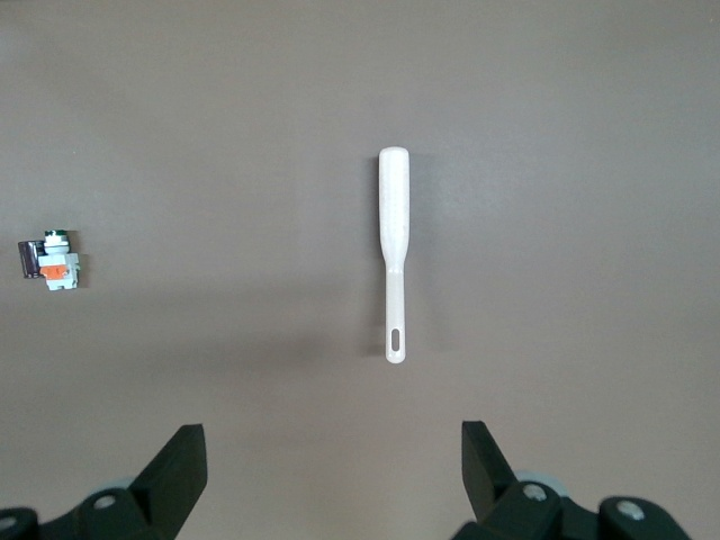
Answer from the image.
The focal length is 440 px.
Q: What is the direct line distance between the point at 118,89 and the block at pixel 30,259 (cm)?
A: about 26.4 cm
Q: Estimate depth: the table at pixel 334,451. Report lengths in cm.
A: about 65.0 cm
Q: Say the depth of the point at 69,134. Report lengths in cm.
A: about 60.1 cm
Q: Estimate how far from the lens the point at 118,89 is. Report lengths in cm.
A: about 59.5 cm
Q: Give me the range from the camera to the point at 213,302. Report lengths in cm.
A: about 62.6 cm
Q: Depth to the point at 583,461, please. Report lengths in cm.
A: about 65.1 cm
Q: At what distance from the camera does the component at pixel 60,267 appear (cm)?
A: about 59.4 cm
